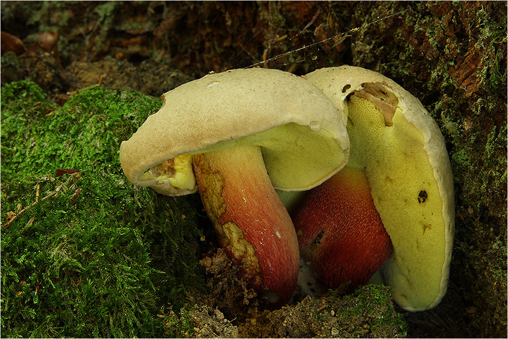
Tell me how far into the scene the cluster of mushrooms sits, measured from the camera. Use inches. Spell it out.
nine inches
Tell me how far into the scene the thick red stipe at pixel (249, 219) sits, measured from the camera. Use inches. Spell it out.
eight inches
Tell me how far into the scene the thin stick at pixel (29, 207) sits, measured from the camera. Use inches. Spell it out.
eight inches
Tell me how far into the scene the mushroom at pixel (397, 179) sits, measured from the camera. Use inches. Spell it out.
eight inches
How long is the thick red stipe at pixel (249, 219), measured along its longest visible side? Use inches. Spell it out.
three inches
